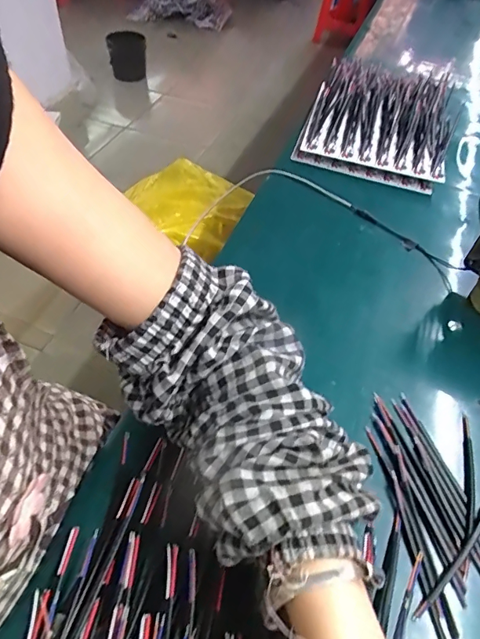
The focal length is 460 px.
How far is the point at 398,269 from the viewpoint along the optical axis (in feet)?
1.783

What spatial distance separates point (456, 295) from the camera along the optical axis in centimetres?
54.2

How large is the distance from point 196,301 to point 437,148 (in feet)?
1.799

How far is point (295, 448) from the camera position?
0.789 feet

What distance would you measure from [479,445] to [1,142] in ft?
1.351

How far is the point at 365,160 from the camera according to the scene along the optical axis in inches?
25.79

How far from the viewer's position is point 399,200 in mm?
636

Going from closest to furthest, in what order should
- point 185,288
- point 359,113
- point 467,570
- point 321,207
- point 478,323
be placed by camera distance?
point 185,288, point 467,570, point 478,323, point 321,207, point 359,113

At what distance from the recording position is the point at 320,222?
59.6cm

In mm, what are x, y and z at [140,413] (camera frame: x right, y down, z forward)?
(-61, 58, 284)

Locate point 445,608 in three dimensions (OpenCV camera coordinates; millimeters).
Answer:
(140, 197, 316)

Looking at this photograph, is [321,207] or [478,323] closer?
[478,323]

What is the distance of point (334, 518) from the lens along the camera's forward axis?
0.726ft

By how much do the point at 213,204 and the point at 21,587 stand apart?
2.628 feet

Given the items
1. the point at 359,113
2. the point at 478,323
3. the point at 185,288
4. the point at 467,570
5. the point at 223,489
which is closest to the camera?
the point at 223,489

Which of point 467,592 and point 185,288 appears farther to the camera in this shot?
point 467,592

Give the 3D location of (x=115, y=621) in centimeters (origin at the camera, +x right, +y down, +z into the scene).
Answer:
(-7.2, 17.5, 26.9)

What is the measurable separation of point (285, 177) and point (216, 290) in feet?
1.270

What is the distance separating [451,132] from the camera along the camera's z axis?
72.8 cm

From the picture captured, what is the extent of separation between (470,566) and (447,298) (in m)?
0.304

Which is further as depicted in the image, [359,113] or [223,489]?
[359,113]

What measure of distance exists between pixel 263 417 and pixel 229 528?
5.9 cm

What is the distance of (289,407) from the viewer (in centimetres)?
25.5
